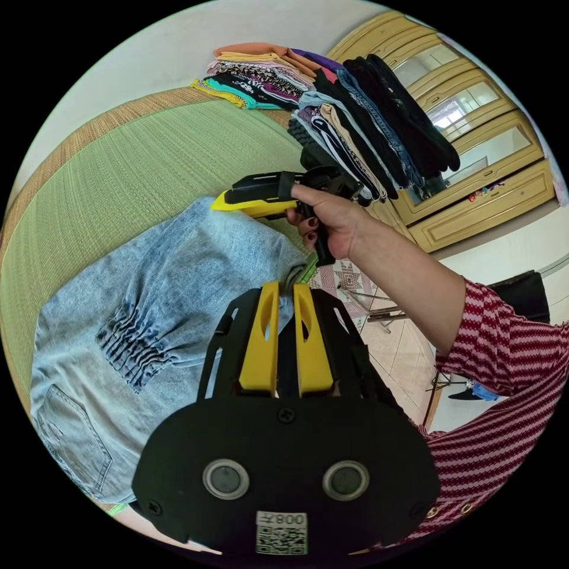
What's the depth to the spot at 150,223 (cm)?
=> 22.1 cm
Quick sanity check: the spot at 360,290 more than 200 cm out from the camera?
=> no
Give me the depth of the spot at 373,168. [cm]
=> 40.4 cm
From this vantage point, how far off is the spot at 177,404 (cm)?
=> 17.8 cm
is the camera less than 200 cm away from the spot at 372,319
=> yes
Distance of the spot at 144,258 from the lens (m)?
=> 0.199 m
